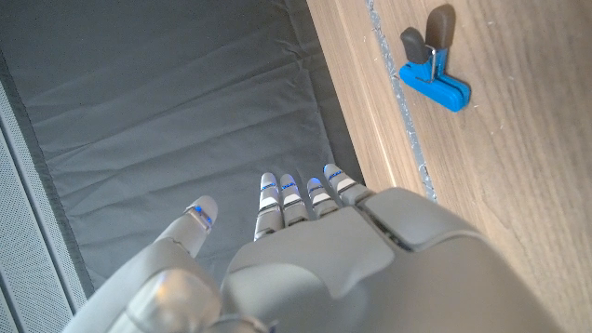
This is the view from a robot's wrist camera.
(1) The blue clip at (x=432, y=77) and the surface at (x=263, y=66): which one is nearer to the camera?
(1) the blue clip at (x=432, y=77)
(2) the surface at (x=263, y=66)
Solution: (1) the blue clip at (x=432, y=77)
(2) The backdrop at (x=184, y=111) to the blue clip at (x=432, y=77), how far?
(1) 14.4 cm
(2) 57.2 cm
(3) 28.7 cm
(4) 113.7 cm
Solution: (2) 57.2 cm
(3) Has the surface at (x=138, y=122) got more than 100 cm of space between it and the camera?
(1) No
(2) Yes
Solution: (1) No
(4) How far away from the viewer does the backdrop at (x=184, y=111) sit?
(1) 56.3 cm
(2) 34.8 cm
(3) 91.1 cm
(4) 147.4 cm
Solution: (1) 56.3 cm
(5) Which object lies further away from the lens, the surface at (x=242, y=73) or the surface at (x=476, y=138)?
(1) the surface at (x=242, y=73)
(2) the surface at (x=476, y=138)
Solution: (1) the surface at (x=242, y=73)
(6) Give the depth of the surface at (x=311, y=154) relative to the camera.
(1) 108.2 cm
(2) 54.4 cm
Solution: (2) 54.4 cm
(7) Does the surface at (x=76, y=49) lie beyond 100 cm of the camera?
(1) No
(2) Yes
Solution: (1) No
